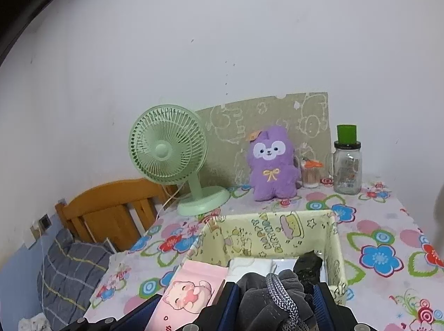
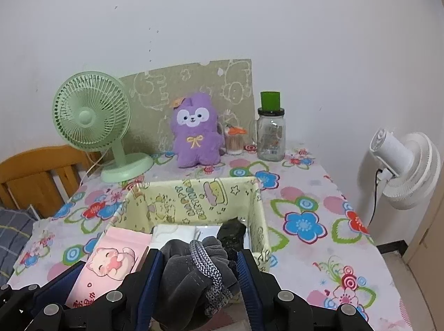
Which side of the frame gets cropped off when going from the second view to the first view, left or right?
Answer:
right
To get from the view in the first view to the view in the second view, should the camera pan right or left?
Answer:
right
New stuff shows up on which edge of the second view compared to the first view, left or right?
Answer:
right
